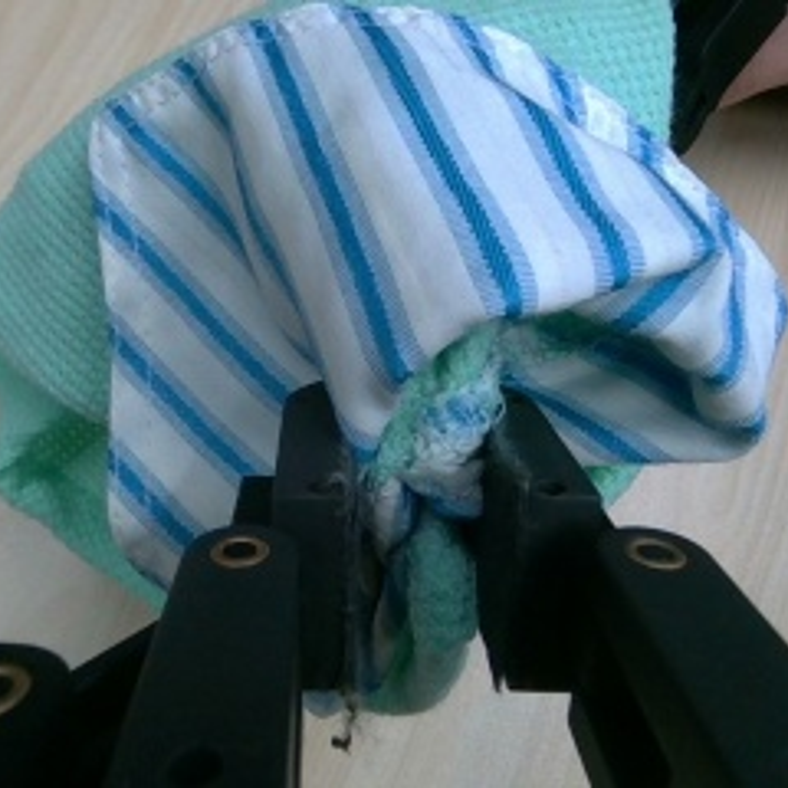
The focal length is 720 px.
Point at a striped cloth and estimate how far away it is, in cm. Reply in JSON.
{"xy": [385, 211], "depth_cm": 8.5}
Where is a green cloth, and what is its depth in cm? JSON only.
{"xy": [31, 297], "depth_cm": 12.8}
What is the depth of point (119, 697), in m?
0.065
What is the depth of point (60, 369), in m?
0.128
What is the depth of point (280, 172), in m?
0.091
